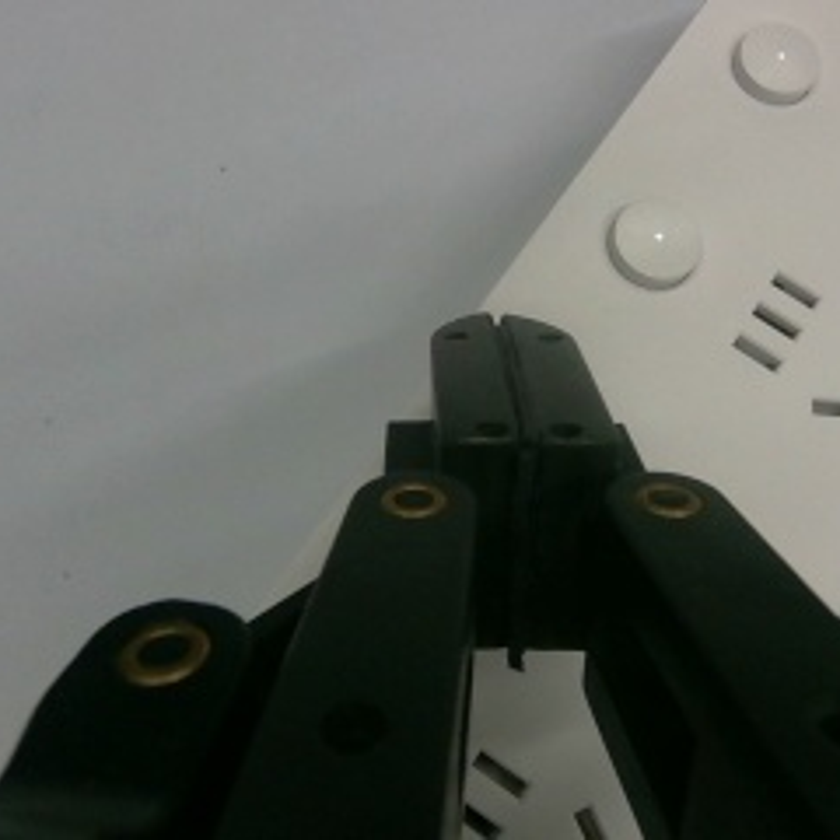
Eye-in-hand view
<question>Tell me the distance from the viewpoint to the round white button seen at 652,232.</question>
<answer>12 centimetres</answer>
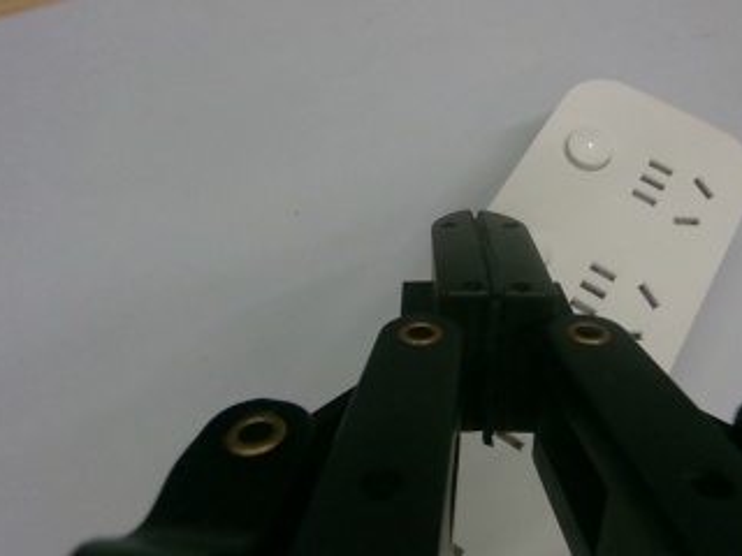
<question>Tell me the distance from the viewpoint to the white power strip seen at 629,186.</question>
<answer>16 centimetres</answer>
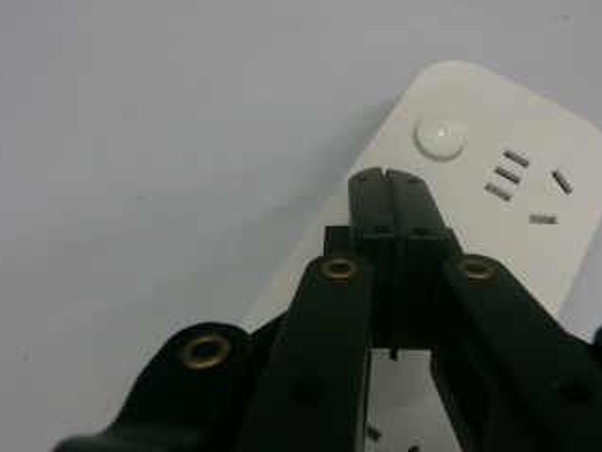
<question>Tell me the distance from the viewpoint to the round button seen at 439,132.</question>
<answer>12 centimetres</answer>
